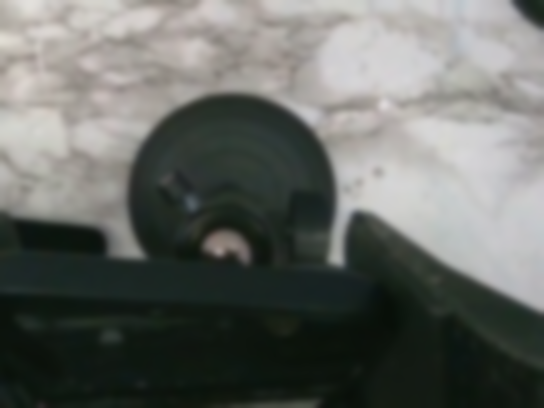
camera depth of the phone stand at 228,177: 36 cm
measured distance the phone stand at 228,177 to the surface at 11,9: 16 cm
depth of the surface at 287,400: 16 cm
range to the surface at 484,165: 38 cm
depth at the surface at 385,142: 38 cm
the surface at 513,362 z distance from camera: 7 cm
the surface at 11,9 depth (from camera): 36 cm
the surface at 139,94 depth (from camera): 37 cm
